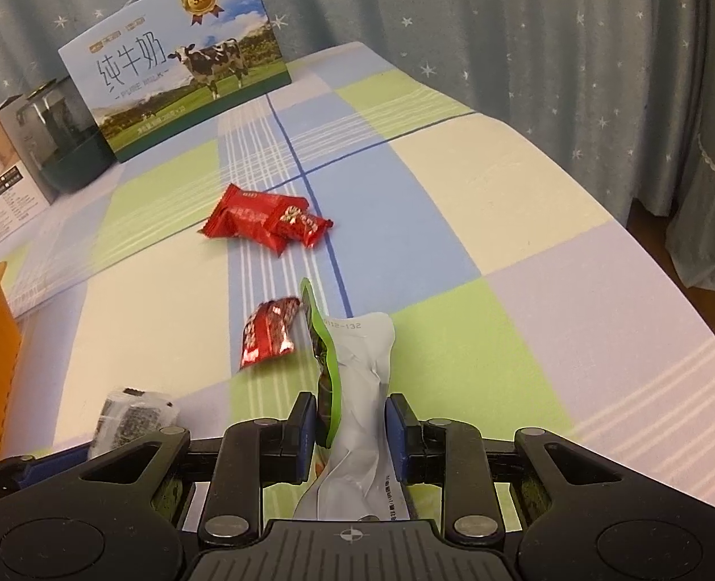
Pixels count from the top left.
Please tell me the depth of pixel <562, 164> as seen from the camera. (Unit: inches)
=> 41.5 inches.
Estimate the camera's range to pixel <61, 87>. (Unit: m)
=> 0.438 metres.
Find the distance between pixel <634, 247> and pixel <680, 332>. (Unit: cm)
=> 6.3 centimetres.
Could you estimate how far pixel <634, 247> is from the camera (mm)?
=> 212 millimetres.
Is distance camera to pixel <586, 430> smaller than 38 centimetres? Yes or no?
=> Yes.
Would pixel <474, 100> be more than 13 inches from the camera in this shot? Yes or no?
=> Yes.
